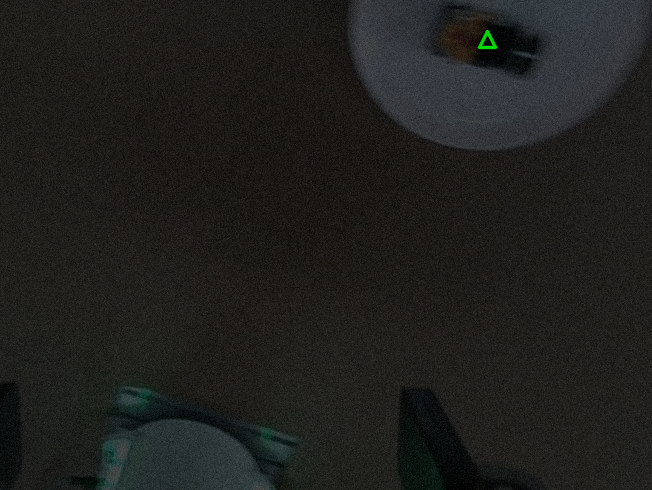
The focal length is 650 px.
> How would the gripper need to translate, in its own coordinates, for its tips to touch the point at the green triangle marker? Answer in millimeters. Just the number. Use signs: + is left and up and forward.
-162, 113, 268
